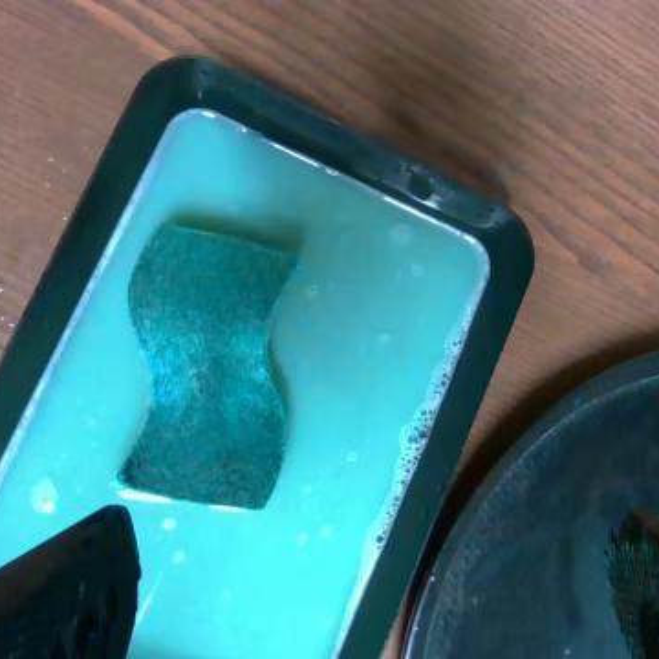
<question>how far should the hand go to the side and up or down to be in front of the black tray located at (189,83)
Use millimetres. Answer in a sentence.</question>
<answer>For a straight-on approach to the black tray located at (189,83), shift the end effector 81 mm to the left and 55 mm up.</answer>
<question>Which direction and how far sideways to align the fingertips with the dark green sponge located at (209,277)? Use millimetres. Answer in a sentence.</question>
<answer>In the left-right direction, the dark green sponge located at (209,277) is displaced from the claw by 70 mm to the left.</answer>
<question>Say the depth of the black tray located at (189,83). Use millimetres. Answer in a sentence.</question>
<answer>The z-distance from the camera to the black tray located at (189,83) is 262 mm.</answer>
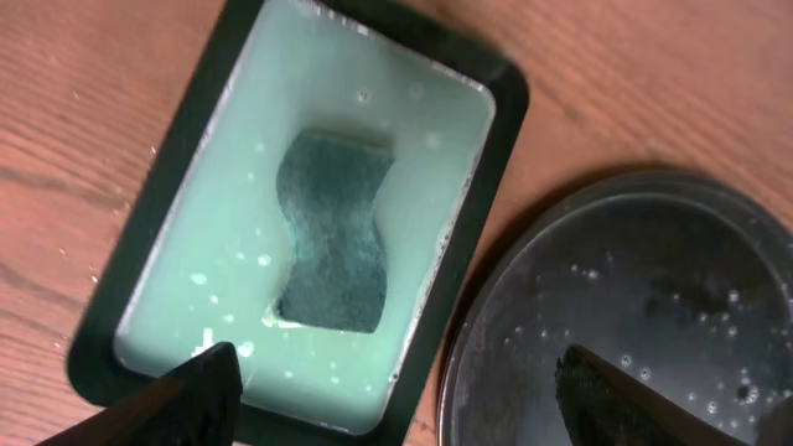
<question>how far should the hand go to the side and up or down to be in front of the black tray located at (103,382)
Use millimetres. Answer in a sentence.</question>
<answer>For a straight-on approach to the black tray located at (103,382), shift the end effector 163 mm to the left and 103 mm down.</answer>
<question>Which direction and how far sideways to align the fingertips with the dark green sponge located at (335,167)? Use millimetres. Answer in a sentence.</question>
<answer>In the left-right direction, the dark green sponge located at (335,167) is displaced from the claw by 38 mm to the left.</answer>
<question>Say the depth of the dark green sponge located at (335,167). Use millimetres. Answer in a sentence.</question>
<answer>The z-distance from the camera to the dark green sponge located at (335,167) is 238 mm.</answer>
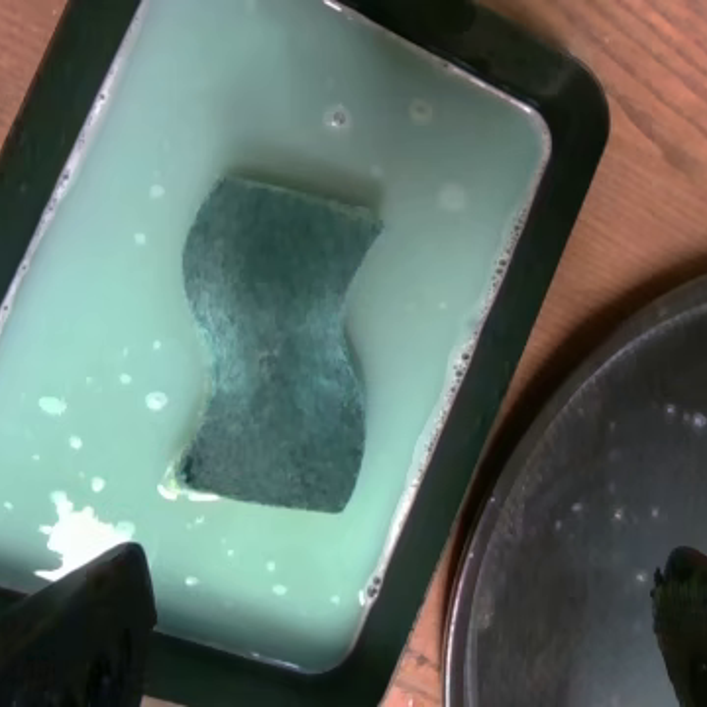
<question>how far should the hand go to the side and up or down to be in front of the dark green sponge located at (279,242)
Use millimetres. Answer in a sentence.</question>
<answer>For a straight-on approach to the dark green sponge located at (279,242), shift the end effector 44 mm to the left and 9 mm up.</answer>
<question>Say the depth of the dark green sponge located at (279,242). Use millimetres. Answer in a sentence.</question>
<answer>The z-distance from the camera to the dark green sponge located at (279,242) is 225 mm.</answer>
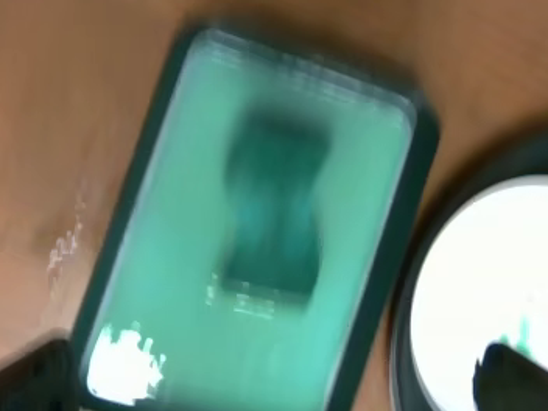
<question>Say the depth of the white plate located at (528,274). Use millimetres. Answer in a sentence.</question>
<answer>The z-distance from the camera to the white plate located at (528,274) is 381 mm.</answer>
